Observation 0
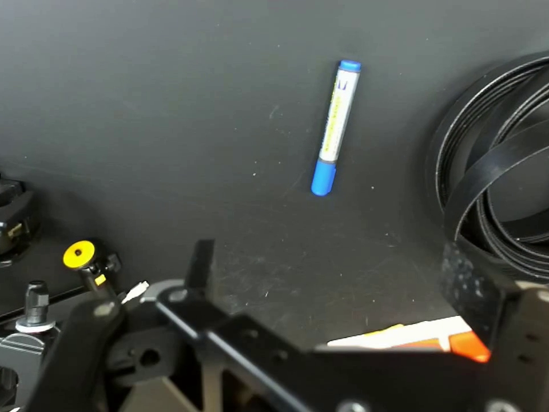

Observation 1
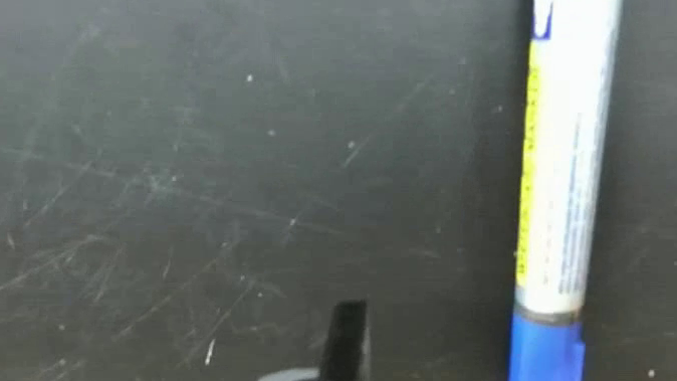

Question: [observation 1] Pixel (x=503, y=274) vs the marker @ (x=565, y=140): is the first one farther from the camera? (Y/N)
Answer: Y

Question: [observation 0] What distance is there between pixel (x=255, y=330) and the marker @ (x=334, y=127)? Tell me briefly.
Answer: About 32.8 centimetres, straight-line.

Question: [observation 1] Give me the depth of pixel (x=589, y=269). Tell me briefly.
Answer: Close to 18.9 centimetres.

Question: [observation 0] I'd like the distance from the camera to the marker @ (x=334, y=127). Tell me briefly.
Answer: Estimated at 39.9 centimetres.

